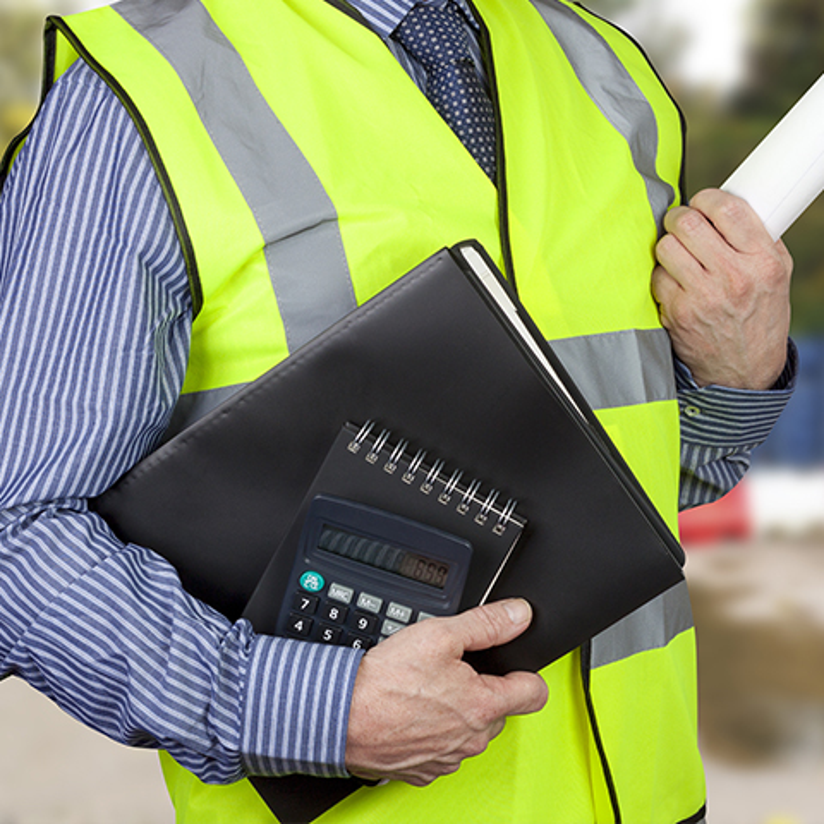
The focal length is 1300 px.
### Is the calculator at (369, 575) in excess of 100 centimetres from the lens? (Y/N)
N.

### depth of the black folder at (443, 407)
~86.9 centimetres.

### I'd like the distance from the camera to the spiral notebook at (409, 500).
~86.8 centimetres.

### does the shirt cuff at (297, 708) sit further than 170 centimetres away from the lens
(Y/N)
N.

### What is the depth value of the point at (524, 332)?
~87.2 centimetres.

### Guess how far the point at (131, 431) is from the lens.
~86.7 centimetres.

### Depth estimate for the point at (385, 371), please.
~86.4 centimetres.

